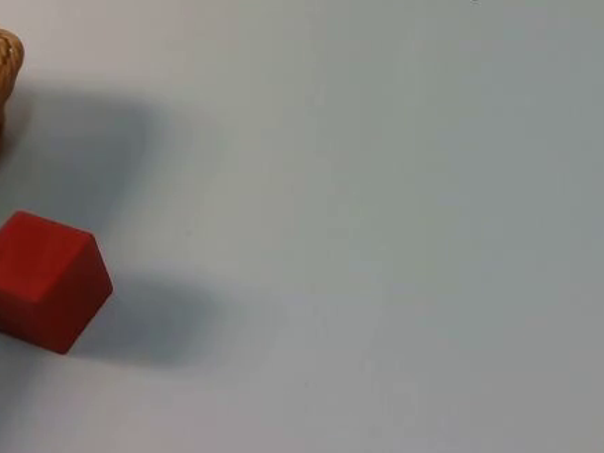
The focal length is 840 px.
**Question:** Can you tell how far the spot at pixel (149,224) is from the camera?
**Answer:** 531 mm

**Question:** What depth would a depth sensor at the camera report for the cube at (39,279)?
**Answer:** 436 mm

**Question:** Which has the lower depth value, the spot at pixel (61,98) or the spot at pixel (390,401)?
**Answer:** The spot at pixel (390,401)

